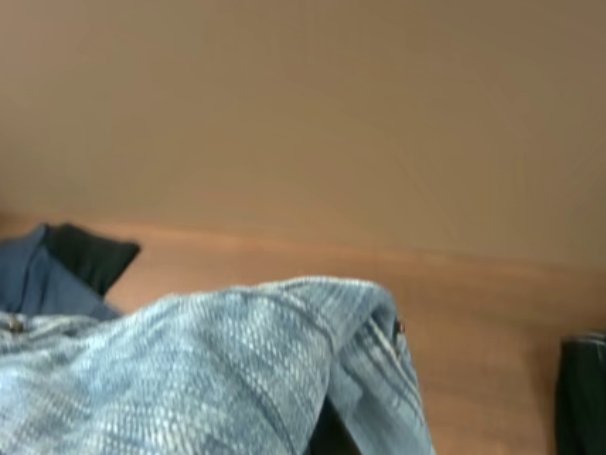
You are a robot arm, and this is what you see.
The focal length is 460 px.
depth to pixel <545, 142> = 0.559 meters
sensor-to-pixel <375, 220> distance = 0.728 meters
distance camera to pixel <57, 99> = 0.706 meters
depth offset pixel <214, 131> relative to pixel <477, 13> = 0.207 meters
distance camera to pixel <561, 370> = 0.552 meters
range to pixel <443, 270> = 0.726 meters
